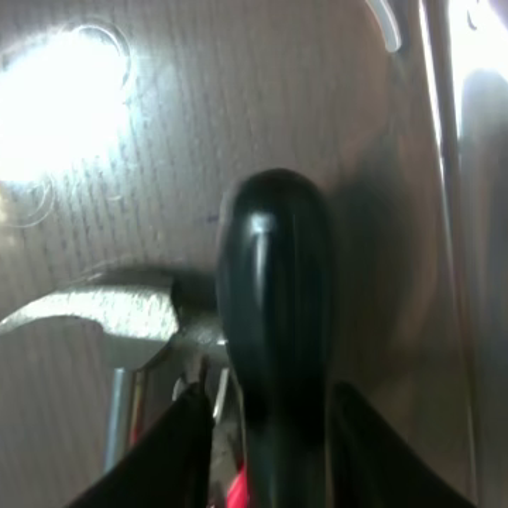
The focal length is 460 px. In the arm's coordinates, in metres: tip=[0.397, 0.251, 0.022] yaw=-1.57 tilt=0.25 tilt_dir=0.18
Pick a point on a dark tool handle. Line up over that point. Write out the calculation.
Dark tool handle: at (274, 275)
Going straight down, the gripper lands at: (267, 419)
Error right in the picture ~ 0.001 m
Error up in the picture ~ 0.033 m
Picture right, in the arm's axes = (cos(yaw), sin(yaw)) = (cos(-1.57), sin(-1.57)) = (0.001, -1.000)
Picture up, in the arm's axes = (-sin(yaw), cos(yaw)) = (1.000, 0.001)
Move = error right * picture right + error up * picture up = 0.001 * (0.001, -1.000) + 0.033 * (1.000, 0.001) = (0.033, -0.001) m
Target = tip + move = (0.397, 0.251) + (0.033, -0.001) = (0.430, 0.250) m
Distance to move = sqrt(0.033**2 + (-0.001)**2) = 0.033 m
Lined up before moving (within 0.02 m)? 0.033 >= 0.02, so no
